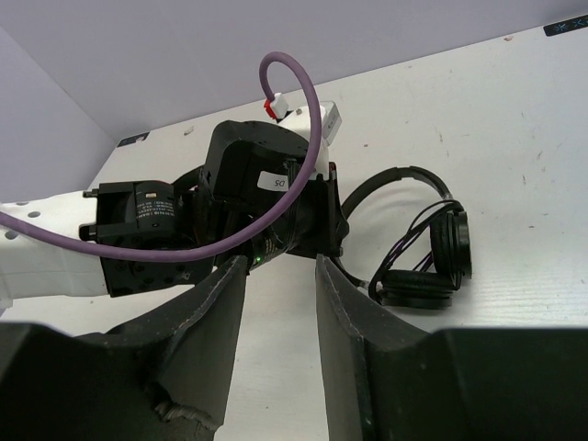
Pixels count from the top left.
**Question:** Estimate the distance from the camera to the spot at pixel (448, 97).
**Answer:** around 561 mm

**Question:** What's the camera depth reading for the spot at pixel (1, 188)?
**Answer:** around 747 mm

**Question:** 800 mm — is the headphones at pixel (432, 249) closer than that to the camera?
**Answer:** yes

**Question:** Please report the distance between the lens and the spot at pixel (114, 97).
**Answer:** around 881 mm

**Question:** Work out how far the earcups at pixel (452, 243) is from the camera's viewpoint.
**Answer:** around 344 mm

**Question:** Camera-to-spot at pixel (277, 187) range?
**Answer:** around 259 mm

